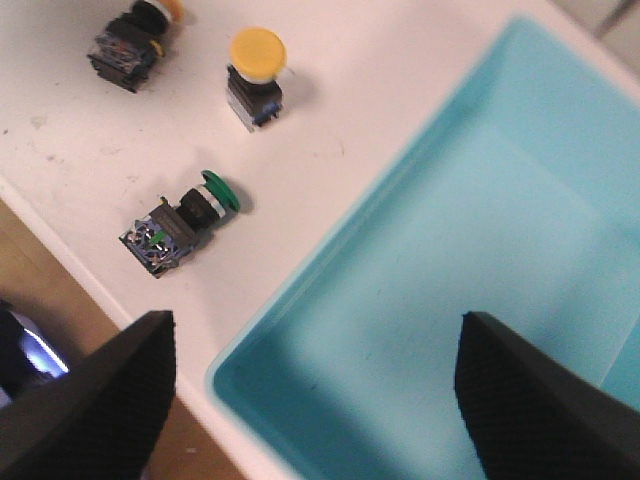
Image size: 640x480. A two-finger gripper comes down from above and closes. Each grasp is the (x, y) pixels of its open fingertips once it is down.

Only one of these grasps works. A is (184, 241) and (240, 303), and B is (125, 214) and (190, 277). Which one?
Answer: B

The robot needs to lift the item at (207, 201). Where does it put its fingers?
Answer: [[154, 195], [210, 256]]

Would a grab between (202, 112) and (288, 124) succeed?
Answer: No

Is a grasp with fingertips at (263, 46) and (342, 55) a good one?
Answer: No

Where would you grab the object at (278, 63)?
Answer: [[213, 68], [296, 81]]

